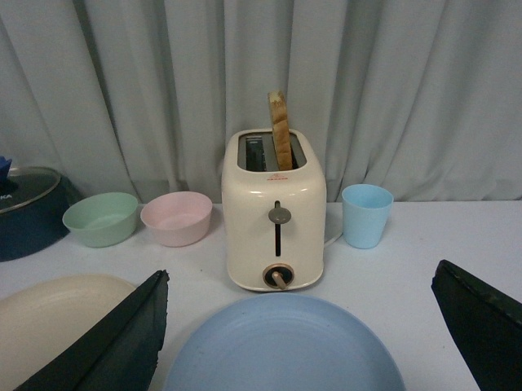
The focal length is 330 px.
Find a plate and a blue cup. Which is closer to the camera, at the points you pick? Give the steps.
Plate: pixel (272, 341), depth ≈ 35.7 cm
Blue cup: pixel (357, 228), depth ≈ 47.7 cm
Compare the depths: 35.7 < 47.7
Closer to the camera: plate
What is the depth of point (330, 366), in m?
0.33
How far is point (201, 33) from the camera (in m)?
0.43
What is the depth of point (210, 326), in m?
0.35
